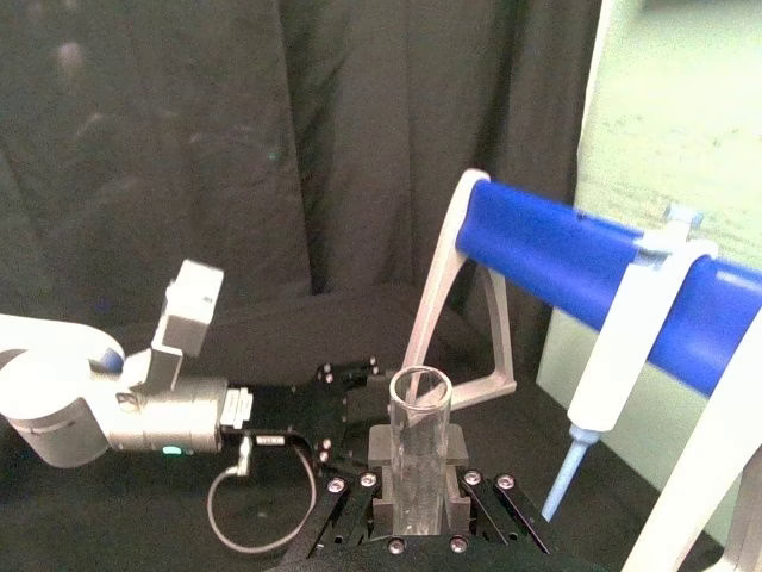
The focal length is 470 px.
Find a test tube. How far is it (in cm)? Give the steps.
Position in the image: (419, 387)
Opposite edges: (392, 450), (447, 450)
Apparent size = 447 - 392 = 55 px
True size ≈ 1.6 cm
Distance = focal length * true size / apparent size = 470 * 1.6 / 55 = 13.7 cm
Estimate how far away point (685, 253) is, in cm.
25.1
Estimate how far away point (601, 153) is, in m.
0.797
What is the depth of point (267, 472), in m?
0.460
